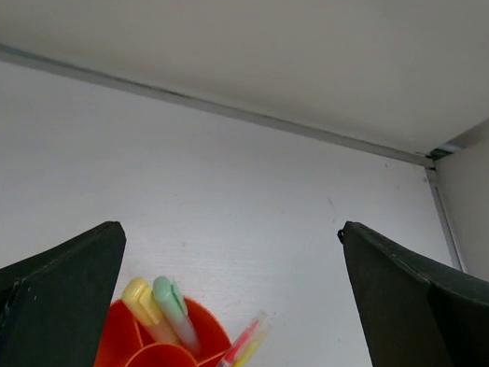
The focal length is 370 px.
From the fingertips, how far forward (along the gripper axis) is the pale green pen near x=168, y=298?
3.3 centimeters
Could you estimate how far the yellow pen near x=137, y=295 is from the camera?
28.5 centimeters
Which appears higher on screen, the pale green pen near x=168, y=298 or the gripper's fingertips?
the gripper's fingertips
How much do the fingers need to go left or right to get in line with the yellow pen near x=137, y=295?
8.0 centimeters left
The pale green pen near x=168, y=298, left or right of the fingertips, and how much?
5.6 centimeters left
